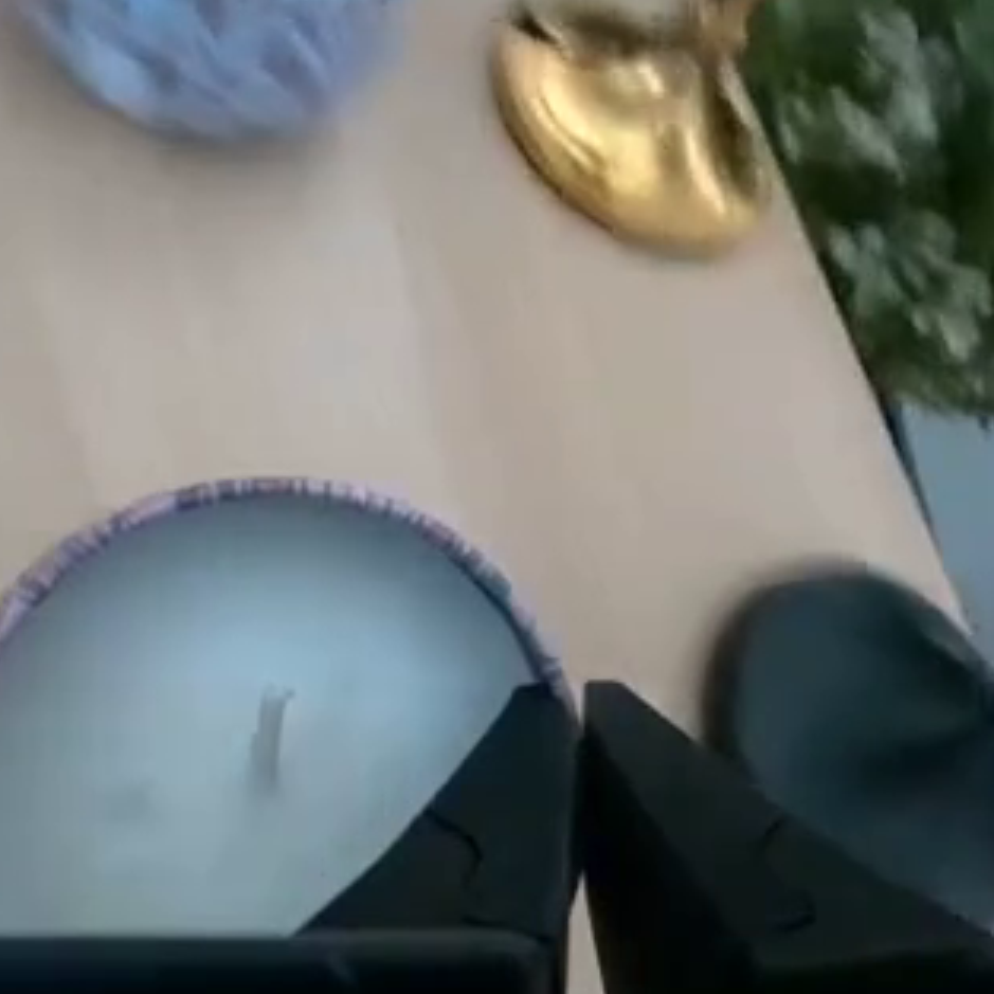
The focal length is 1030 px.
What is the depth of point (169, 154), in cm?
16.6
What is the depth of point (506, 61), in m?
0.205
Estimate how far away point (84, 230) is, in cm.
15.2
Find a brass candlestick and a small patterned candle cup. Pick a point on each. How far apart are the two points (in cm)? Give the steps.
Brass candlestick: pixel (620, 87), depth ≈ 20.6 cm
Small patterned candle cup: pixel (217, 52), depth ≈ 14.9 cm
Offset across the image ≈ 7.1 cm
Depth offset = 20.6 − 14.9 = 5.7 cm
Distance = √(offset across the image² + depth offset²) = √(7.1² + 5.7²) = 9.1 cm
